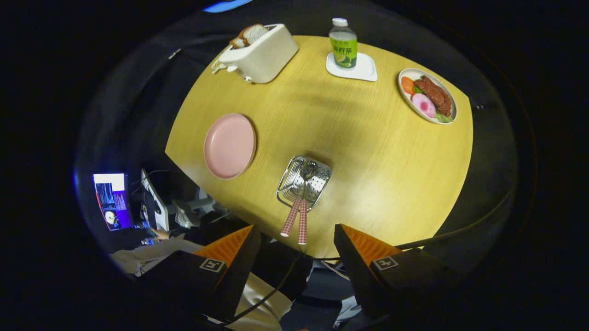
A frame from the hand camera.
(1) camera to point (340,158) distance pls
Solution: 32.8 cm
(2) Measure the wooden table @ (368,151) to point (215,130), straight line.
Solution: 43.3 cm
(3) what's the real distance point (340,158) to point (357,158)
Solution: 3.9 cm
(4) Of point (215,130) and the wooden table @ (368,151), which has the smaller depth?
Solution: the wooden table @ (368,151)
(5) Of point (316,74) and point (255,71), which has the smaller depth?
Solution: point (255,71)
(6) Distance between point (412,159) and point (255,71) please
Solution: 45.5 cm
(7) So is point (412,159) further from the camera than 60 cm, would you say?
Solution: no
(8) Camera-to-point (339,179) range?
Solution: 32.9 cm
